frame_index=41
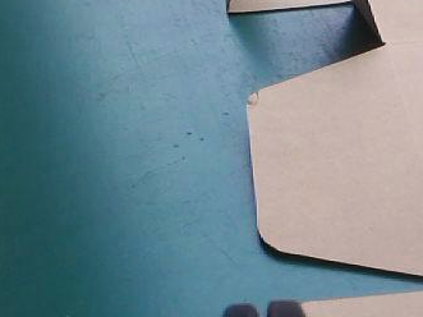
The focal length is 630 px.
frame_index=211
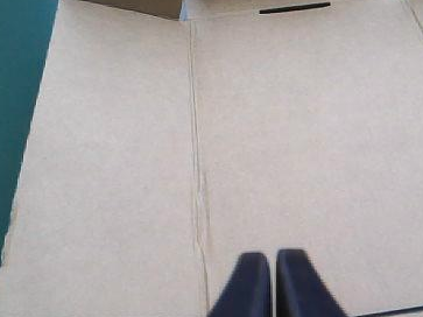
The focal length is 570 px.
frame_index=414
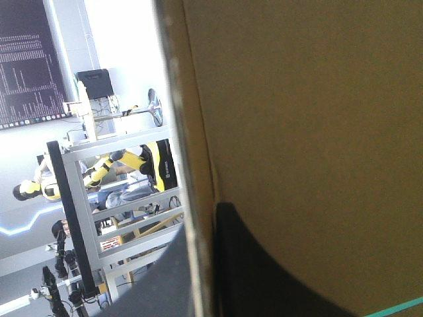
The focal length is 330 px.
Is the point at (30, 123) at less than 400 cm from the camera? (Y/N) N.
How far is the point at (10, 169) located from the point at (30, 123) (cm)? Approximately 68.6 cm.
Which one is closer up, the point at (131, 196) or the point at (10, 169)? The point at (131, 196).
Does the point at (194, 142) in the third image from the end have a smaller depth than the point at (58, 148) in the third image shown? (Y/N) Y.
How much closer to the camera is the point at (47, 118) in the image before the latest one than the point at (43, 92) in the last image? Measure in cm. 440.4 cm.
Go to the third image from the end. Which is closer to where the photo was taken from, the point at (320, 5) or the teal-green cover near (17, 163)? The teal-green cover near (17, 163).
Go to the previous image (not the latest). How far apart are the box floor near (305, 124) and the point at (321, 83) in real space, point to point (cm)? Approximately 4.3 cm.
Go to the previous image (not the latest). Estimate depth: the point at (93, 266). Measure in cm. Approximately 30.9 cm.
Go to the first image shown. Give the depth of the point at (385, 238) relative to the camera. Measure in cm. Approximately 33.3 cm.
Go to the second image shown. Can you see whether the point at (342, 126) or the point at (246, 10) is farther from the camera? The point at (246, 10).
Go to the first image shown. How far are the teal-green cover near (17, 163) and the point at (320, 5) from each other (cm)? Approximately 26.5 cm.
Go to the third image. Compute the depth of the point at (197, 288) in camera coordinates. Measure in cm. Approximately 7.0 cm.
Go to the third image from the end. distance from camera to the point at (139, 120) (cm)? Approximately 42.7 cm.
